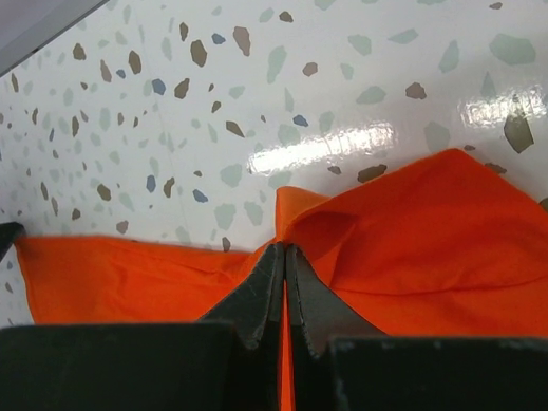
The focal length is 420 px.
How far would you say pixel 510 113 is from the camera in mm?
193

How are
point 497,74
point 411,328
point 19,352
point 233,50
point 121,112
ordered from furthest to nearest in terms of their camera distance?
point 121,112
point 233,50
point 411,328
point 497,74
point 19,352

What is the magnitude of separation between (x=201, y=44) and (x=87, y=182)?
19.9 cm

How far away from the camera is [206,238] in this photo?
331 millimetres

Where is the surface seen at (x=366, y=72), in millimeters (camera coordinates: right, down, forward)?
(52, -74, 228)

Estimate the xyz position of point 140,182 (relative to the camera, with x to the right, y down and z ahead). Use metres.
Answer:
(-0.115, -0.020, 0.362)

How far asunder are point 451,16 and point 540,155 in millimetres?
80

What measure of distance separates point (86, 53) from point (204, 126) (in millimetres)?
151

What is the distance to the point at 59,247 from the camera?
46.3cm

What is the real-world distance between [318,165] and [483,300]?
0.121 metres

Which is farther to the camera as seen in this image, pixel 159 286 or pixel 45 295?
pixel 45 295

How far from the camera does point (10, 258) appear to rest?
0.551 metres

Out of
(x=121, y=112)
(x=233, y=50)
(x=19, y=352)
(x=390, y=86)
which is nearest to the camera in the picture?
(x=19, y=352)

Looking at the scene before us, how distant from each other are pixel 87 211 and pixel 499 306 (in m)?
0.374

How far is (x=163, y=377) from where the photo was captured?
32 mm

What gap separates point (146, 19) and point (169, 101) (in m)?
0.064

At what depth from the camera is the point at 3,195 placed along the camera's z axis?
0.523 meters

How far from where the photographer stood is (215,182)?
0.312 m

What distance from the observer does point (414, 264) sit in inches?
9.34

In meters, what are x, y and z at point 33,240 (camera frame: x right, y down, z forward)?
(-0.284, 0.041, 0.498)

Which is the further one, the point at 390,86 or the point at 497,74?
the point at 390,86

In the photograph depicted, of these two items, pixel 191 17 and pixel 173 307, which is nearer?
pixel 191 17

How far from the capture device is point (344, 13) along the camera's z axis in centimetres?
22.8
